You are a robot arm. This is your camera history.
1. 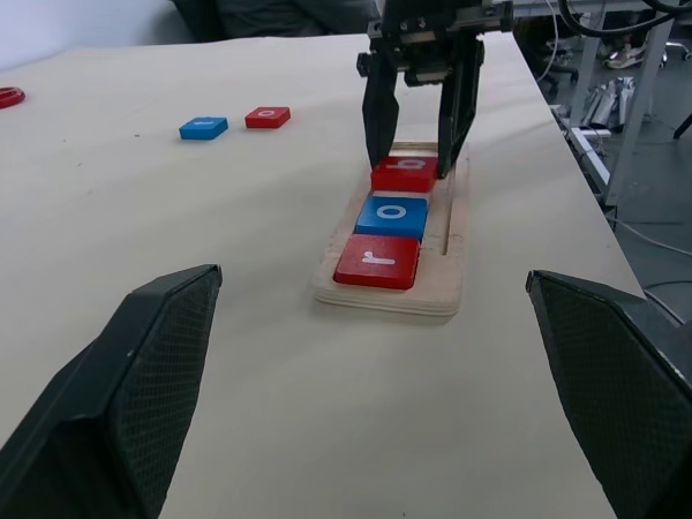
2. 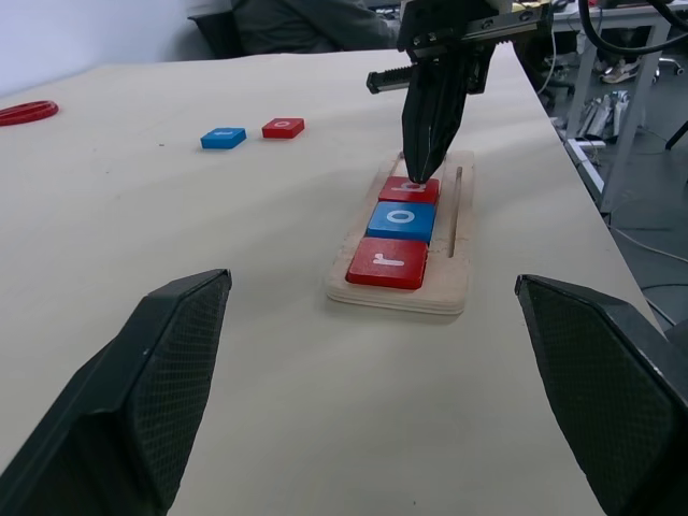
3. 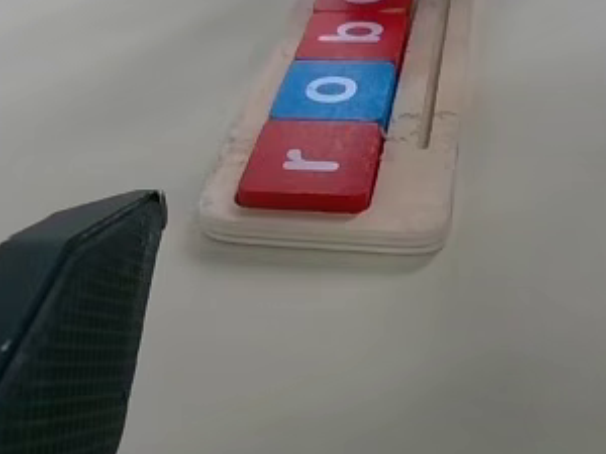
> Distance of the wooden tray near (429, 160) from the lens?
Approx. 186 millimetres
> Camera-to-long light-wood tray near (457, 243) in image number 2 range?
Approx. 191 millimetres
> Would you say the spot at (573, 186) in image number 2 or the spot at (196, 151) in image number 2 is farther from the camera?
The spot at (196, 151) in image number 2
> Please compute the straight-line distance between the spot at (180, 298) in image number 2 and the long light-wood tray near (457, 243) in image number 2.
Approx. 143 millimetres
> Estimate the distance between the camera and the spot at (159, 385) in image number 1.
Approx. 67 millimetres
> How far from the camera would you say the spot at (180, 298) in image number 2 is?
Approx. 74 millimetres
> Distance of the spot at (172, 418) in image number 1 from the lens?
Approx. 73 millimetres
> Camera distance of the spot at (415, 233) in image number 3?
Approx. 170 millimetres
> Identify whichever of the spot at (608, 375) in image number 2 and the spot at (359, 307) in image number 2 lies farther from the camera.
The spot at (359, 307) in image number 2
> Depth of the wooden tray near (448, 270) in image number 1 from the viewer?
Approx. 177 millimetres
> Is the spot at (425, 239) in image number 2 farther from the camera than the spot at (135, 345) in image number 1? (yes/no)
Yes
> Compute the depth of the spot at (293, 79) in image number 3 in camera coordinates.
Approx. 214 millimetres
